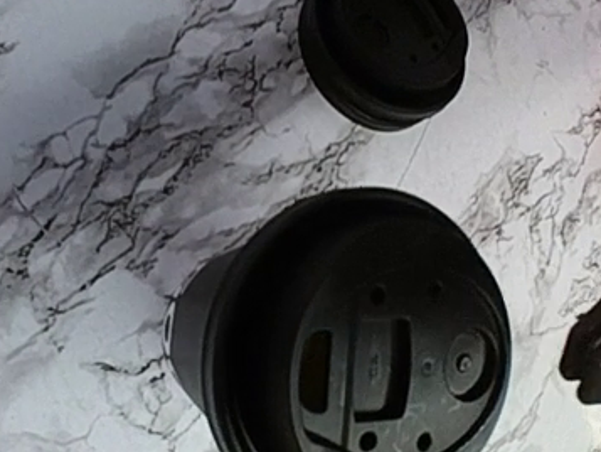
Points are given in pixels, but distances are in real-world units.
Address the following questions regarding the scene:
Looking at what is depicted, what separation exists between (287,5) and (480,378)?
0.200 m

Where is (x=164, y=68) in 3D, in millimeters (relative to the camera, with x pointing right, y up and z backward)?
(-58, 68, -234)

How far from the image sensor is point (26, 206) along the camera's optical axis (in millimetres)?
202

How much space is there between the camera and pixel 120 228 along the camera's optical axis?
21.9 cm

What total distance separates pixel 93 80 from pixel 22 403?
13.4 centimetres

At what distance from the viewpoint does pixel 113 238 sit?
0.218 meters

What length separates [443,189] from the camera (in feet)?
0.981

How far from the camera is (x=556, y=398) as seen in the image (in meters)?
0.332

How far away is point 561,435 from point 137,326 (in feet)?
0.925

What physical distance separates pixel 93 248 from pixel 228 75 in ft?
0.319

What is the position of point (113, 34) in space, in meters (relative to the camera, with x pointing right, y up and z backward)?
(-0.079, 0.082, -0.224)

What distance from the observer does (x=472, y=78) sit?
320mm

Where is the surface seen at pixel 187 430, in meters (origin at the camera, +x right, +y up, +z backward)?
(-0.046, -0.086, -0.224)

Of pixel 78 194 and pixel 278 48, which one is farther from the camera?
pixel 278 48

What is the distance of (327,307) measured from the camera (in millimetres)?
121

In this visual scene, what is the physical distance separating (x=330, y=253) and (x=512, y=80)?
26.9 centimetres

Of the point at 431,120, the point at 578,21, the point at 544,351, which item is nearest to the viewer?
the point at 431,120

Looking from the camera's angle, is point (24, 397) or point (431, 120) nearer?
point (24, 397)

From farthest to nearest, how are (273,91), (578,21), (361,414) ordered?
(578,21) → (273,91) → (361,414)

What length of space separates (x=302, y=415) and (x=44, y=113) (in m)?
0.162

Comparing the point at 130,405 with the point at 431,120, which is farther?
the point at 431,120

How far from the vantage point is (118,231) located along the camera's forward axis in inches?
8.62

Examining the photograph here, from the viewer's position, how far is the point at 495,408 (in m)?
0.144
